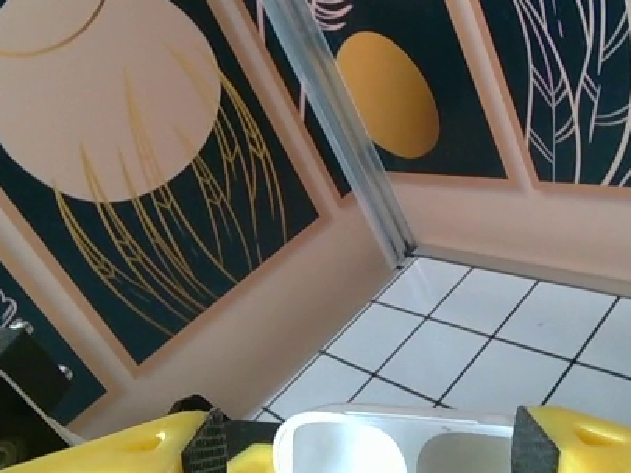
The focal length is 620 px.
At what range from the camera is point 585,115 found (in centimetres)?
57.5

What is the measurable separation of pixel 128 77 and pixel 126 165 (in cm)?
9.9

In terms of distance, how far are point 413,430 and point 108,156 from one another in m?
0.644

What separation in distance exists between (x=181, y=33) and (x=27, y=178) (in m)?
0.238

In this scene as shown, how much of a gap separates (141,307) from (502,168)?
1.483ft

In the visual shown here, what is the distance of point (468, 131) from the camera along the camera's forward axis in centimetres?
70.6

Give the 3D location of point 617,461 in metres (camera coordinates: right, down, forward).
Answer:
(0.035, 0.026, 0.069)

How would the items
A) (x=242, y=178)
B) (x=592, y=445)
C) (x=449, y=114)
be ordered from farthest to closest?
(x=242, y=178) > (x=449, y=114) > (x=592, y=445)

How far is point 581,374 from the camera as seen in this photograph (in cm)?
57.4

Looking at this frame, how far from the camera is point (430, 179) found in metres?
0.814

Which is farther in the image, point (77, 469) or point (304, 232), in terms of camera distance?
point (304, 232)

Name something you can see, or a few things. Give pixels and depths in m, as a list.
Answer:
- open lid (394, 456): 0.117 m

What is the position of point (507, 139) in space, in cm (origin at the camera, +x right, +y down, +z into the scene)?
(21.3, -10.8, 66.9)

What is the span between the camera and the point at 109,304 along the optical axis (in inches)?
28.16

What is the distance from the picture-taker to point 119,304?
72.1cm

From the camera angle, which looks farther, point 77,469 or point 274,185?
point 274,185

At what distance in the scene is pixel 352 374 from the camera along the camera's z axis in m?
0.728

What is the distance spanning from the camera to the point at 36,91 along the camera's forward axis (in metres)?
0.645
